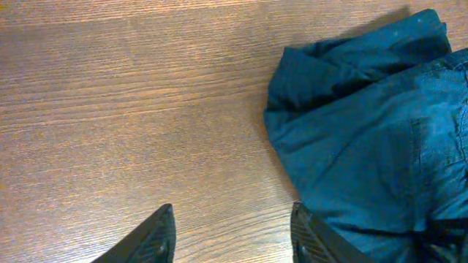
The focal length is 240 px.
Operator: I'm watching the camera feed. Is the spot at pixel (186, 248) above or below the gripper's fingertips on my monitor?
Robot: below
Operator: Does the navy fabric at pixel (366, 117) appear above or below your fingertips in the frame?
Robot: above
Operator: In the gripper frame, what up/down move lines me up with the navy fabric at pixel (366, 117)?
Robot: 2.9 centimeters down
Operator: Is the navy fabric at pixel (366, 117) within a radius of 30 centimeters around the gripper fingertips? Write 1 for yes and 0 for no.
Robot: 1
